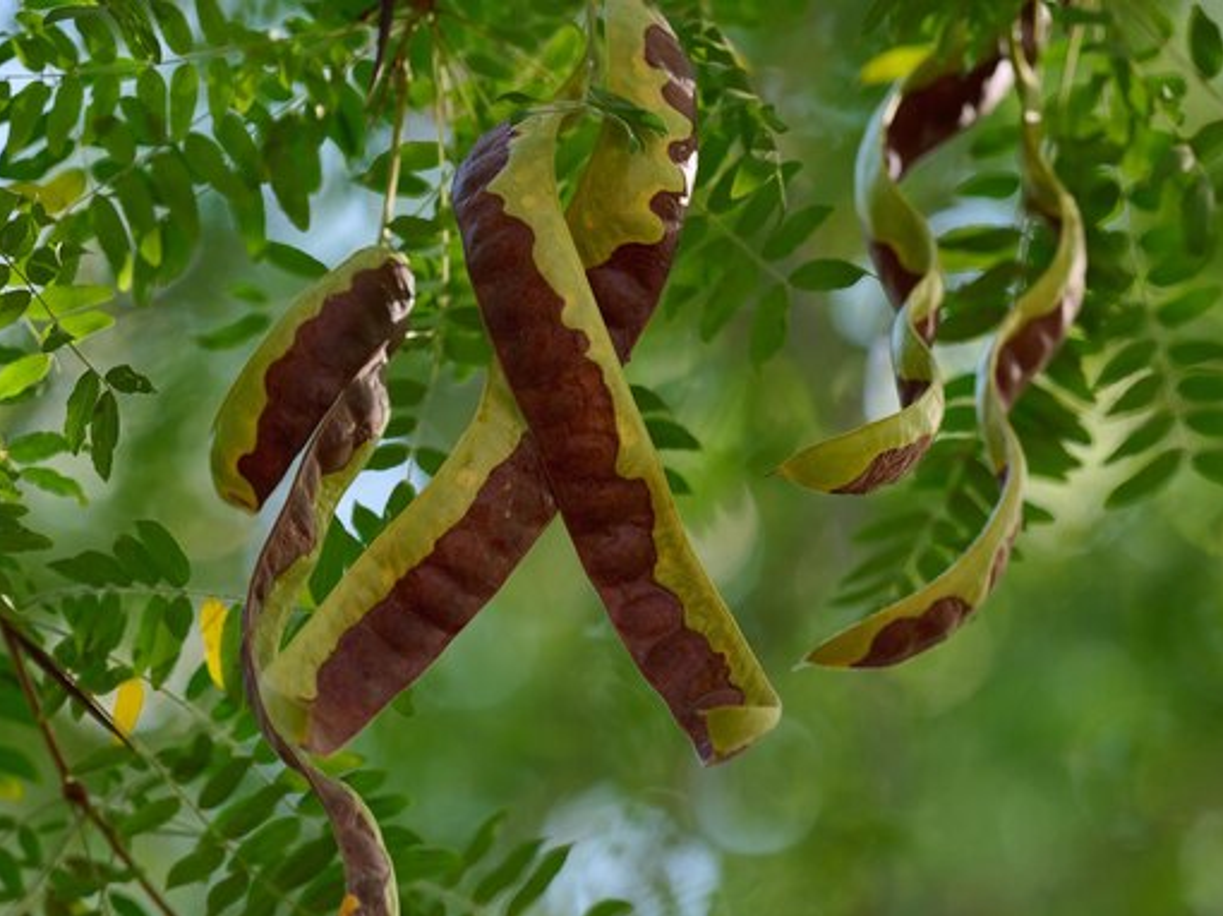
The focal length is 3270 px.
how far is it the gleditsia pod seen at (x=996, y=428) to the thin twig seen at (x=82, y=792)
[centimeters] Just the number.

35.8

How long is the yellowing leaf seen at (x=214, y=636) at its longest point (centimeters)? Just the number.

3.1

the twisted seed pod seen at (x=598, y=442), width
[centimeters] Just the number.

2.8

How do the thin twig seen at (x=82, y=792) and the gleditsia pod seen at (x=996, y=428) compare, which is closer to the camera?

gleditsia pod

